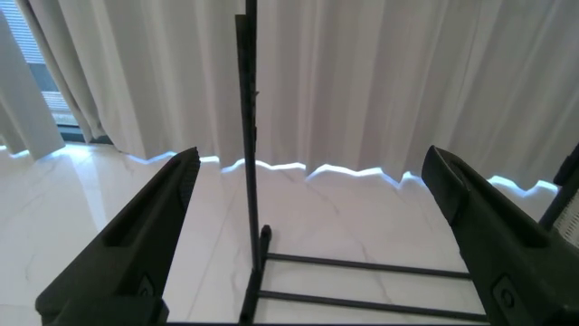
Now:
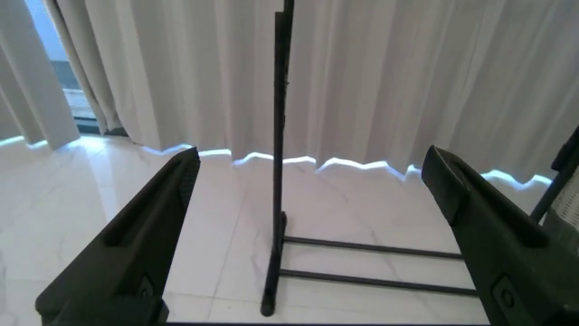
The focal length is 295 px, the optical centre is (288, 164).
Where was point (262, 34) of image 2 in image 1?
hidden
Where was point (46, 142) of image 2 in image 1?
[28, 152]
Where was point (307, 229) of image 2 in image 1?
[293, 244]
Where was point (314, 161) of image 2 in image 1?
[304, 168]
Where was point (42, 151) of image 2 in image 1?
[24, 161]
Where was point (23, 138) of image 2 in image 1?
[5, 147]
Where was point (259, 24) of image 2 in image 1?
hidden
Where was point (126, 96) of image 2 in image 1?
[108, 103]
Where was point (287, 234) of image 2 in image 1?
[270, 250]
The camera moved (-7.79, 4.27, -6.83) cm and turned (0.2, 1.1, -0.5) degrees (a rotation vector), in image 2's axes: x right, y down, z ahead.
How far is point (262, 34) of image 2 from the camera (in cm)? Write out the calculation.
Match in image 1: hidden, so can't triangulate
Estimated depth ≈ 123.2 cm
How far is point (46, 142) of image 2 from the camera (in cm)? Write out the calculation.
Match in image 1: (28, 152)
Lens distortion: small
Without the rotation = (28, 152) rotated by (-0.2, -1.1, 0.5) degrees = (18, 150)
Shift in x = 18 - 46 = -28 px
Pixels from centre = 18 - 288 = -270 px
Depth = (focal length × move right - pixels from centre × move ahead) / shift = (295 × (-7.79) - (-270) × (-6.83)) / (-28) = (-2298.05 - 1844.1) / (-28) = -4142.15 / (-28) = 147.9 cm
